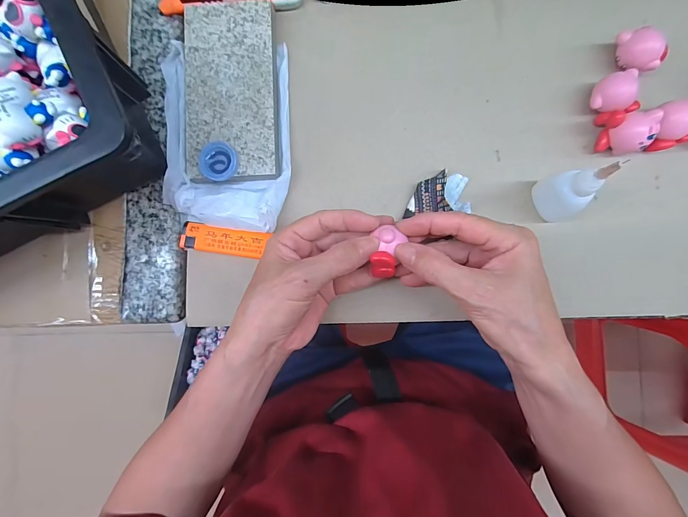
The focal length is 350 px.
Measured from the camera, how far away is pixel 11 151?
21.2 cm

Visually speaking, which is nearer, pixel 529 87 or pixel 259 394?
pixel 259 394

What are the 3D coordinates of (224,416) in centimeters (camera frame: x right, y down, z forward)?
(-8.6, 11.4, 25.3)

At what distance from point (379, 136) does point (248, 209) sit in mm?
129

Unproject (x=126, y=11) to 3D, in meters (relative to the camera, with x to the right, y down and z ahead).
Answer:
(-0.190, -0.215, 0.299)

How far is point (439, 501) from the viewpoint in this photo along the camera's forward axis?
214 millimetres

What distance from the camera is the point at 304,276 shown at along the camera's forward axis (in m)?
0.22

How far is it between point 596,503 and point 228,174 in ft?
1.20

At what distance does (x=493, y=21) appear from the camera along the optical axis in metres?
0.29

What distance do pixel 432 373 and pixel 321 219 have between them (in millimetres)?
255

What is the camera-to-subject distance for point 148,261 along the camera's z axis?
0.975 ft

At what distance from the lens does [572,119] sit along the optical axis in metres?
0.28

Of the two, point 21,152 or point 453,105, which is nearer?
point 21,152

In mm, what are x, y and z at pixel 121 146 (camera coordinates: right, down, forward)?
(-128, -65, 198)

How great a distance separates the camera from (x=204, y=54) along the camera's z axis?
28.7 cm

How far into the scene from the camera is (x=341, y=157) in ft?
0.98

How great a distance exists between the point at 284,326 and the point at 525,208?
0.714 ft

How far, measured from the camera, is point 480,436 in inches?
10.87

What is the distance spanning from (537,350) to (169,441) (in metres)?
0.26

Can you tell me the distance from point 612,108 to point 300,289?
0.28 meters

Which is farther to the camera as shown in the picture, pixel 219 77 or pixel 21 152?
pixel 219 77
